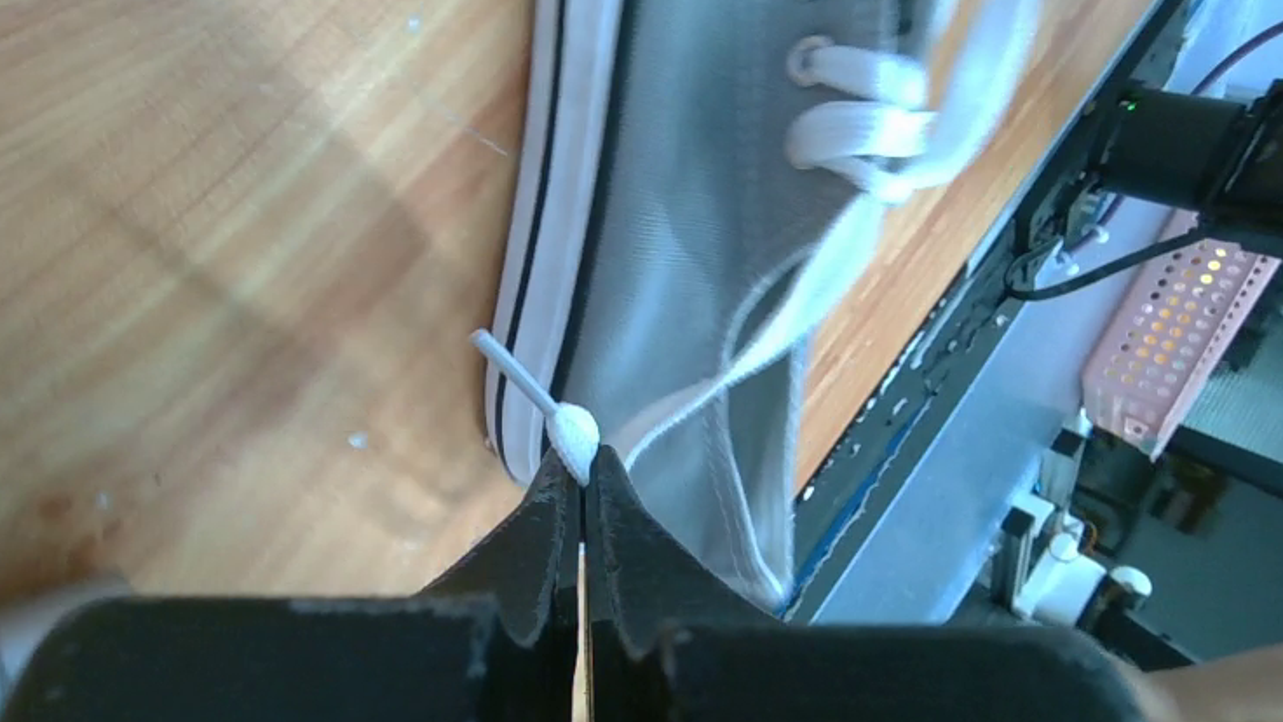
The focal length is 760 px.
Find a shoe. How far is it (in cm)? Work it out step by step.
Position in the image: (774, 135)
Opposite edges: (531, 108), (870, 259)
Apparent size = √((870 - 531)² + (259 - 108)²) = 371 px
Real size ≈ 7.7 cm
Distance from the camera = focal length × real size / apparent size = 760 × 7.7 / 371 = 15.8 cm
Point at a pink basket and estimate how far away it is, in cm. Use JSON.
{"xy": [1179, 316], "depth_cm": 74.4}
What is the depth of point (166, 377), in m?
0.137
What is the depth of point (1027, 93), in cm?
36.8
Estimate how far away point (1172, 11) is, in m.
0.460
